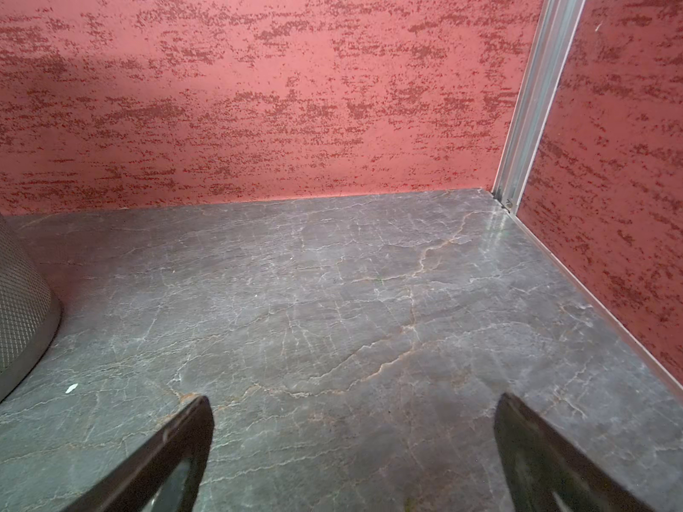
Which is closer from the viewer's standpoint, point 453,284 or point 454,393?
point 454,393

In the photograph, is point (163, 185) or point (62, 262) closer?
point (62, 262)

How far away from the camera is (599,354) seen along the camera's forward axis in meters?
0.228

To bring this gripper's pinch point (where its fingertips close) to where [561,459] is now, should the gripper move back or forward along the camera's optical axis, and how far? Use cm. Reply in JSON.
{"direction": "back", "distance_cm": 3.0}

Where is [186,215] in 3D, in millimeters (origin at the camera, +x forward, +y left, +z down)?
(426, 225, -56)

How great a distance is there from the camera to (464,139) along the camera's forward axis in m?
0.441

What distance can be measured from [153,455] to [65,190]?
0.570m

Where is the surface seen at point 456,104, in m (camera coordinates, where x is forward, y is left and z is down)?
(0.410, -0.168, -0.207)

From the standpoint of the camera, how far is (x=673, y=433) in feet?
0.605

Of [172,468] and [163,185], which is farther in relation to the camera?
[163,185]

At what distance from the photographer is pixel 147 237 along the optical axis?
0.390m

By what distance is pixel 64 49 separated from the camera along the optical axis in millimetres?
354

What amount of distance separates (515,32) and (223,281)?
46.6 cm

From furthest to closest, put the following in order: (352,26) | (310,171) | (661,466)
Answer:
(310,171), (352,26), (661,466)

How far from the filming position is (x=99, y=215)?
0.438 m

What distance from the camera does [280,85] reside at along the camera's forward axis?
1.262ft

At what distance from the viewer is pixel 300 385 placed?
224mm

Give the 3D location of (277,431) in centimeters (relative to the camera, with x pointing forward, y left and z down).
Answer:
(20.0, 4.3, 11.1)

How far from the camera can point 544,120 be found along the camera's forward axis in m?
0.395

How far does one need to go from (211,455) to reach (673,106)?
0.454 m

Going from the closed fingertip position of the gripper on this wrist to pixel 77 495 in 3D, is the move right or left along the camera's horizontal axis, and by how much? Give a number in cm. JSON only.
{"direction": "left", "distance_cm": 15.9}

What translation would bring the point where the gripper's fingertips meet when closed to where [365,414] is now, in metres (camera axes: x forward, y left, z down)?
(0.109, -0.015, 0.056)

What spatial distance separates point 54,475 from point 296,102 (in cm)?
40.6

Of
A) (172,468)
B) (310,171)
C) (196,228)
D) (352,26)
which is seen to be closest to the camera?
(172,468)

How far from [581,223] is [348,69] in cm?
35.0

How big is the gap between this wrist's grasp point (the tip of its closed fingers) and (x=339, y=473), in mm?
114

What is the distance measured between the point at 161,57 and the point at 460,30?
38.0cm
